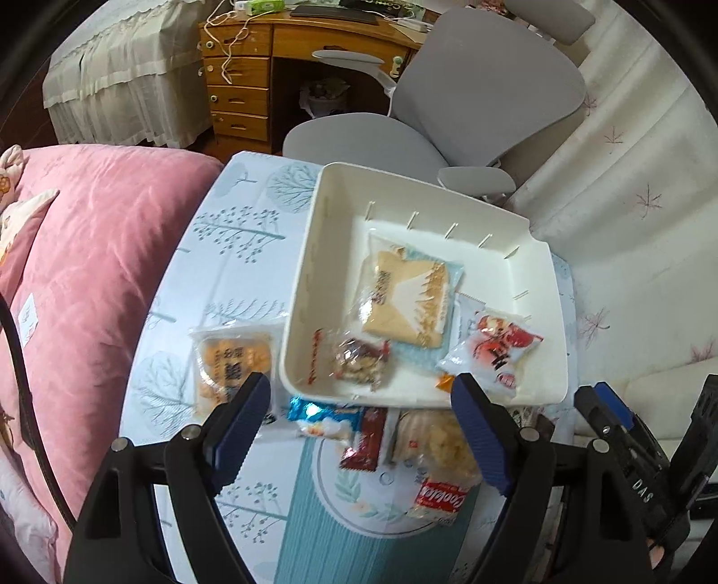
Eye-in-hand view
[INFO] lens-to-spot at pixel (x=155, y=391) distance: 0.24 metres.
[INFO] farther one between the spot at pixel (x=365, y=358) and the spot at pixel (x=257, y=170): The spot at pixel (x=257, y=170).
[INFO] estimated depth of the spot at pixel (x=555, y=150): 0.41 metres.
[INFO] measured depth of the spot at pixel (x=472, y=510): 0.26 metres.
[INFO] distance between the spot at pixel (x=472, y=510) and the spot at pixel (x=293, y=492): 0.23 metres.
